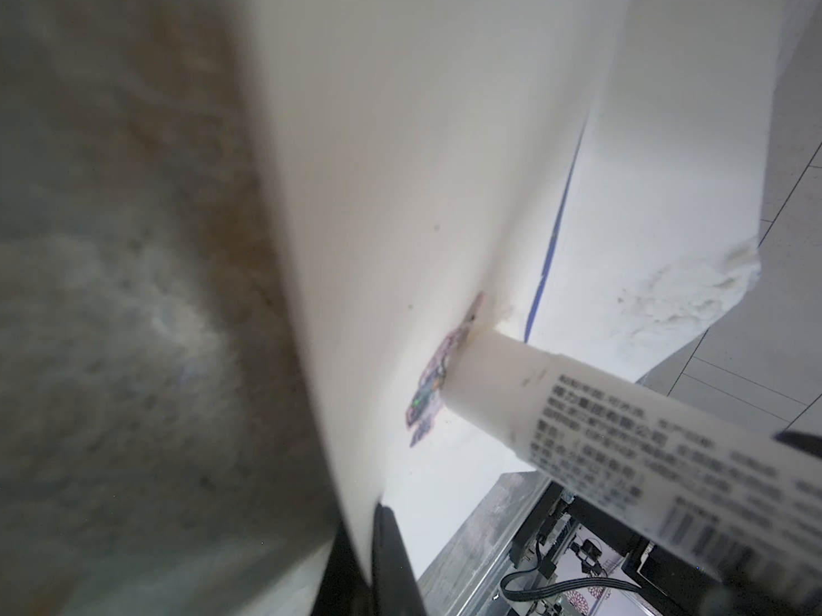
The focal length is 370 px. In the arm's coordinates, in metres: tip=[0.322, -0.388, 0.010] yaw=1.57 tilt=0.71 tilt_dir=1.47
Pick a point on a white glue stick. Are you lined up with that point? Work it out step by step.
White glue stick: at (745, 506)
Where the gripper would land if it went straight down: (354, 520)
Gap right in the image ≈ 0.034 m
Gap up in the image ≈ 0.036 m
Image right, in the arm's axes = (cos(yaw), sin(yaw)) = (cos(1.57), sin(1.57)) = (0.001, 1.000)
Image up, in the arm's axes = (-sin(yaw), cos(yaw)) = (-1.000, 0.001)
Move = gap right × image right + gap up × image up = 0.034 × (0.001, 1.000) + 0.036 × (-1.000, 0.001) = (-0.036, 0.034) m
New position = tip + move = (0.322, -0.388) + (-0.036, 0.034) = (0.286, -0.354) m
Distance to move = √((-0.036)² + 0.034²) = 0.050 m
Lined up (within 0.02 m)? 0.050 ≥ 0.02, so no
